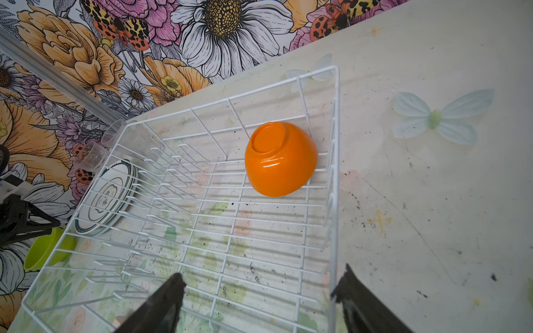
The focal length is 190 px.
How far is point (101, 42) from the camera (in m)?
0.543
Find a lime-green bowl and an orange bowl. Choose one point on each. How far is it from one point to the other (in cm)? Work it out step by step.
Lime-green bowl: pixel (43, 245), depth ≈ 47.5 cm
Orange bowl: pixel (282, 154), depth ≈ 24.4 cm
Gap across the image ≈ 61.4 cm
Depth gap = 47.5 - 24.4 = 23.1 cm
Straight-line distance = sqrt(gap across the image^2 + depth gap^2) = sqrt(61.4^2 + 23.1^2) = 65.6 cm
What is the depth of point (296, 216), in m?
0.278
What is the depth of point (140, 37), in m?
0.517
